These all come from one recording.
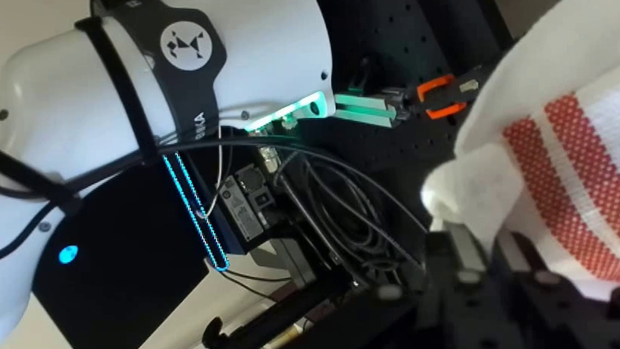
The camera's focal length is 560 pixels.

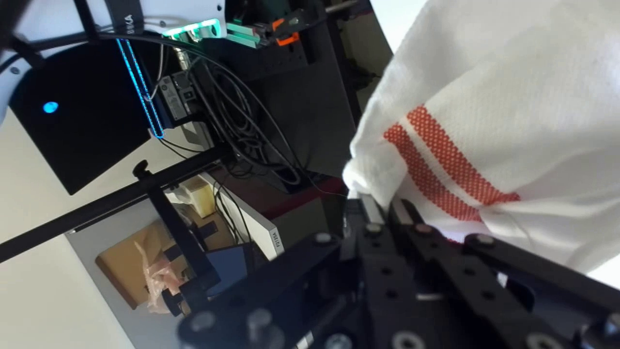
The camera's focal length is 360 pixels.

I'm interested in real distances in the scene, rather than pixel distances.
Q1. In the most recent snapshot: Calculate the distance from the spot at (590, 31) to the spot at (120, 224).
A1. Roughly 149.4 cm.

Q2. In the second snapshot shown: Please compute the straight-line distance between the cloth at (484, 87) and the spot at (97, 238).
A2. Roughly 147.2 cm.

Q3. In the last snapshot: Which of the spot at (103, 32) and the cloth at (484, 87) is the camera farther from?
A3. The spot at (103, 32).

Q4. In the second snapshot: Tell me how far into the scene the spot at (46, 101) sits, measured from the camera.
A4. Roughly 73.8 cm.

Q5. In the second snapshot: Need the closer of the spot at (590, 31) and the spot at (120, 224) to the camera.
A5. The spot at (590, 31).

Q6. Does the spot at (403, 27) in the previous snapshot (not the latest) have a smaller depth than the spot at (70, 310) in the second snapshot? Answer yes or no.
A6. Yes.

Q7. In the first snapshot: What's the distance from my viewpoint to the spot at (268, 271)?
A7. Roughly 117.3 cm.

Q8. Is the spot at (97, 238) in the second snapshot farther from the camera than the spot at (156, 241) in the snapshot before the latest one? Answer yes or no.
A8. Yes.

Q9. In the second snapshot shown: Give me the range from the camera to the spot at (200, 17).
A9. Roughly 47.8 cm.

